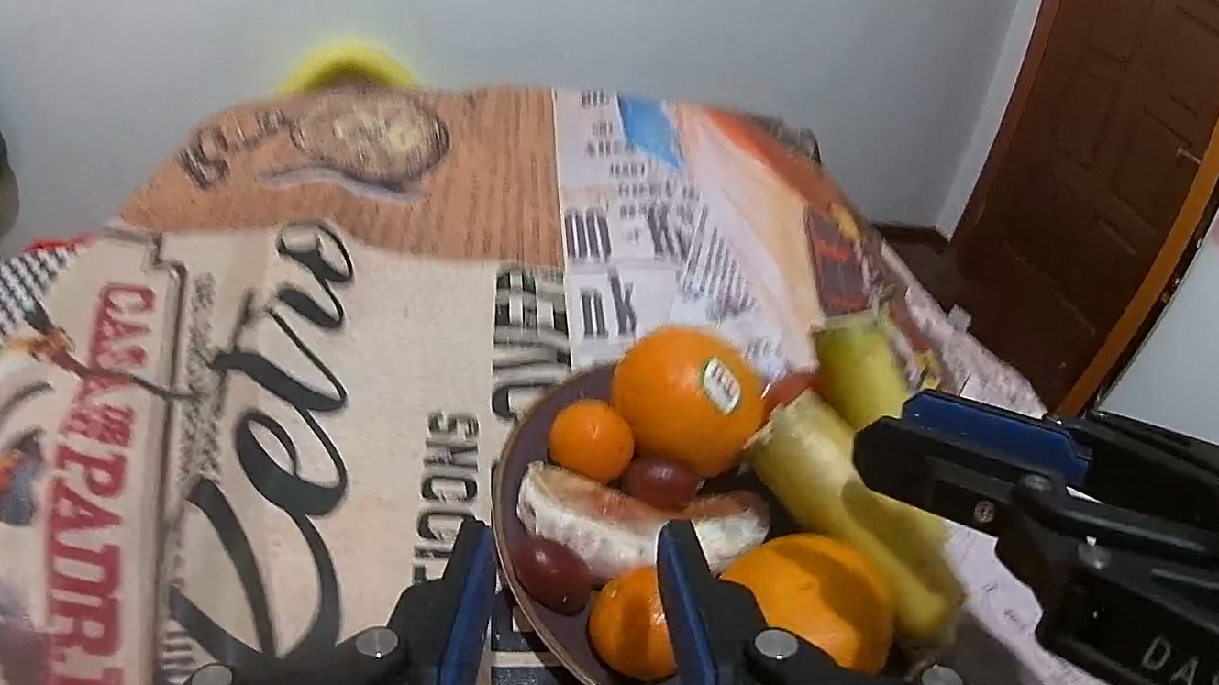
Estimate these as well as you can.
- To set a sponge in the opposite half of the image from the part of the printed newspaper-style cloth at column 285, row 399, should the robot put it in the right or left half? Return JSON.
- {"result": "right"}
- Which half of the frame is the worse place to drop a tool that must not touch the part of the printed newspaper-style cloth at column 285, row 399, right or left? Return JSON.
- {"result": "left"}
